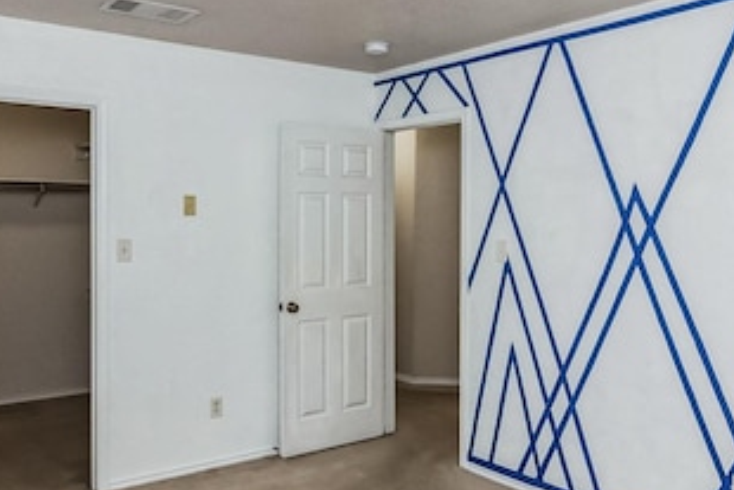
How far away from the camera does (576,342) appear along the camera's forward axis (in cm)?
351

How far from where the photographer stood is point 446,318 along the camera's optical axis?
636cm

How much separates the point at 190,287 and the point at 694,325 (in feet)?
8.54

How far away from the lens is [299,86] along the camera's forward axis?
452 cm

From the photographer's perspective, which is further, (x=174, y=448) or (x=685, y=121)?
(x=174, y=448)

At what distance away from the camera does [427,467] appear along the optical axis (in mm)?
4167

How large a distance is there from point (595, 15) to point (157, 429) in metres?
3.07

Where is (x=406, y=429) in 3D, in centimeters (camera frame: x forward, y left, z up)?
(495, -27, -125)

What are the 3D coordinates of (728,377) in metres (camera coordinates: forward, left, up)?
(2.87, -1.45, -0.53)

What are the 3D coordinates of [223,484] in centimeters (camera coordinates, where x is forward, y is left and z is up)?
(392, 76, -127)

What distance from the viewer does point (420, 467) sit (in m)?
4.17

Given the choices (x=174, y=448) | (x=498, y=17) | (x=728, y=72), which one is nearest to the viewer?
(x=728, y=72)

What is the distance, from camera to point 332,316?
4.54 meters

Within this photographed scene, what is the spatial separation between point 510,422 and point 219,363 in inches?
65.7

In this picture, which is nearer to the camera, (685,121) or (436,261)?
(685,121)

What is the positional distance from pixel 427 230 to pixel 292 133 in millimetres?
2334

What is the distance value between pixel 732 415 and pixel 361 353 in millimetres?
2349

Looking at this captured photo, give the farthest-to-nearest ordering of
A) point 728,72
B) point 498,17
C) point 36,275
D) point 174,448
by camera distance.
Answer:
point 36,275
point 174,448
point 498,17
point 728,72

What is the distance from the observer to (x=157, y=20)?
141 inches

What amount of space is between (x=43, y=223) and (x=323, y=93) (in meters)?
2.69

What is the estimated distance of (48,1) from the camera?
3320mm

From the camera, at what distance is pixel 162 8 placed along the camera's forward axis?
11.1ft

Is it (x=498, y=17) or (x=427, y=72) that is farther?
(x=427, y=72)
